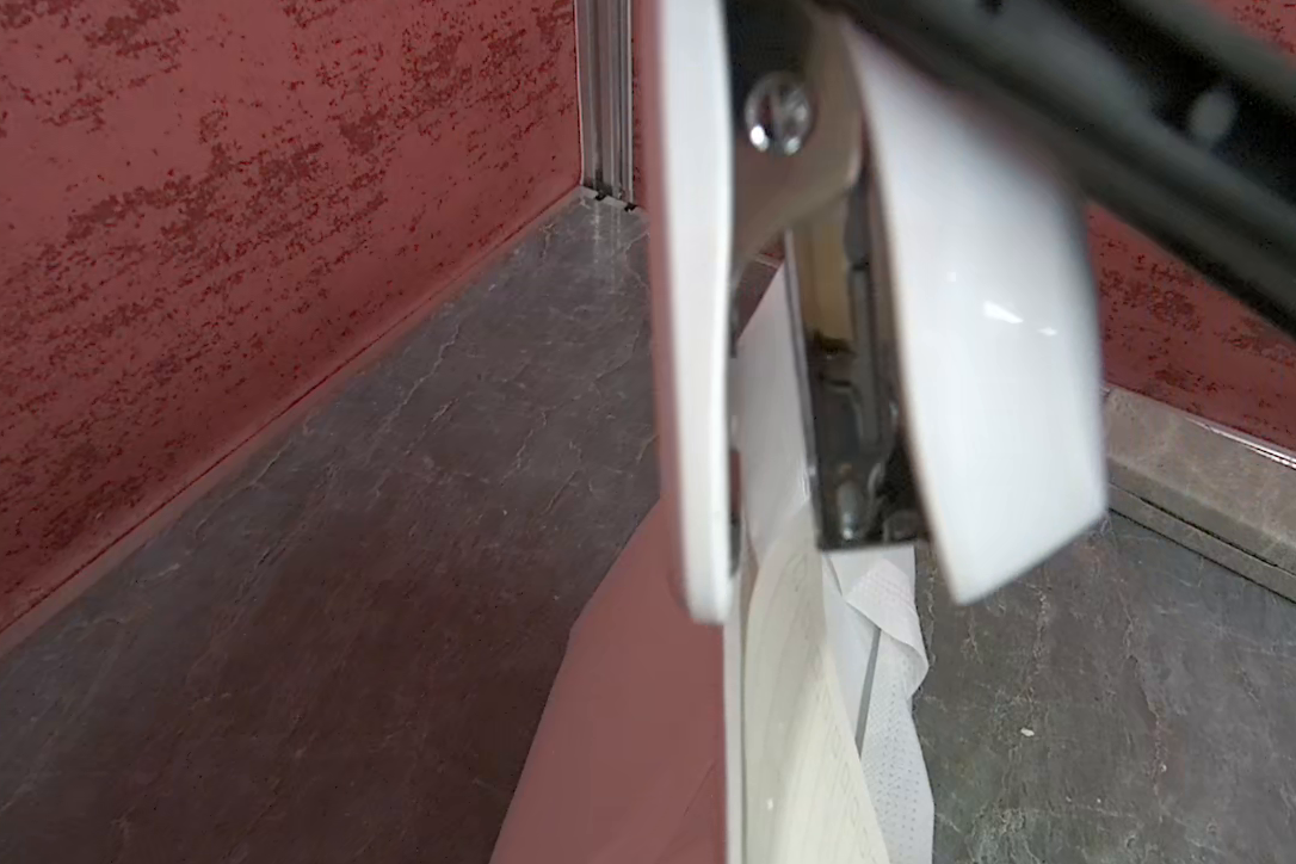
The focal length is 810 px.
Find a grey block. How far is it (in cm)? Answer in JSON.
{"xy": [1275, 524], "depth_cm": 45.6}
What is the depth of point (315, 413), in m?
0.480
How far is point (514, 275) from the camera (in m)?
0.590
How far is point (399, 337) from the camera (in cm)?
53.2
